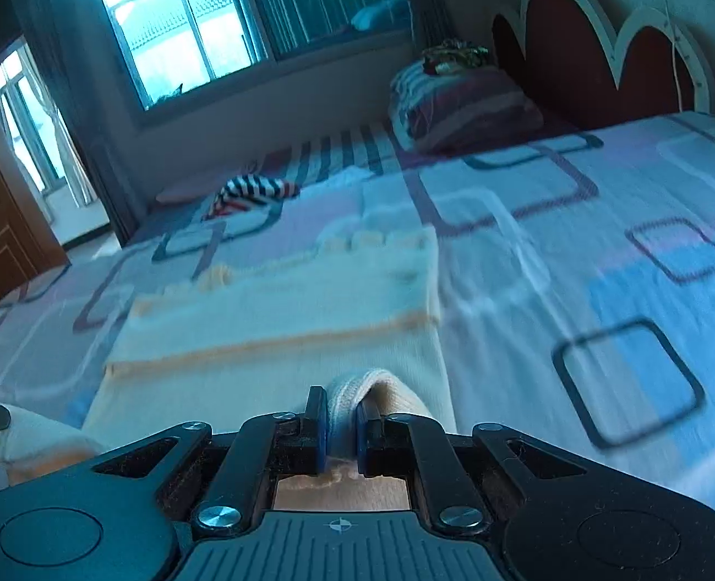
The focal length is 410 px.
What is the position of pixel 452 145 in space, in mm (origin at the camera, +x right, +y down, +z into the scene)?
(348, -524, 1405)

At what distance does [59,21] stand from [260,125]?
1356 mm

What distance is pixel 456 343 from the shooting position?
342mm

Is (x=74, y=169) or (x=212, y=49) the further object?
(x=74, y=169)

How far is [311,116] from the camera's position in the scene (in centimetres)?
200.2

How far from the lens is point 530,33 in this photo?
1356 millimetres

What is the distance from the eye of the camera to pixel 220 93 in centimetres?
191.7

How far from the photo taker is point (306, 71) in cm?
188.2

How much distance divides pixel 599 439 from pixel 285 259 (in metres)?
0.418

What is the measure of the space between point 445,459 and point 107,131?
249.4 cm

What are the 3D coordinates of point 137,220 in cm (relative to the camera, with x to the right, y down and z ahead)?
(-124.7, -40.5, 208.5)

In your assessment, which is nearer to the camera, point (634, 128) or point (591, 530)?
point (591, 530)

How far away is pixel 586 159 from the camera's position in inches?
21.50

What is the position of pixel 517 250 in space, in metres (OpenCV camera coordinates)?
(0.173, -0.044, 0.422)

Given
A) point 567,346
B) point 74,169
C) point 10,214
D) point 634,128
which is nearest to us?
point 567,346

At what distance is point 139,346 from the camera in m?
0.438

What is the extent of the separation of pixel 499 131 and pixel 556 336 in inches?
49.32

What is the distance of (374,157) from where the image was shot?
156.7 cm

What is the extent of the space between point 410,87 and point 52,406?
161.7cm

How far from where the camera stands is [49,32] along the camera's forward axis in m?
1.388

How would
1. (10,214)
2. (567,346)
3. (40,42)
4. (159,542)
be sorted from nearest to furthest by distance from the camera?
(159,542) → (567,346) → (40,42) → (10,214)

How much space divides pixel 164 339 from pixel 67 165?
415.0 centimetres

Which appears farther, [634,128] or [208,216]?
[208,216]
